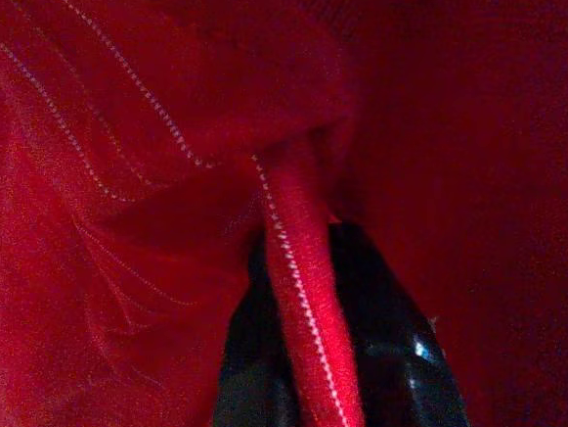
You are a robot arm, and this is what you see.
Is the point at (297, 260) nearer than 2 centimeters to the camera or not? no
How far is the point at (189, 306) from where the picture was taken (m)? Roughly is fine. 0.09 meters
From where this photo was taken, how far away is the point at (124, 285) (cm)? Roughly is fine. 9 centimeters
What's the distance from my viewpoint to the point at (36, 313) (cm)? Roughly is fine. 11 centimeters
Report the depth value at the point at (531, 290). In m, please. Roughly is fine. 0.07 meters
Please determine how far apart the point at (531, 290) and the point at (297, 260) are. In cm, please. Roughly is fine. 5 centimeters
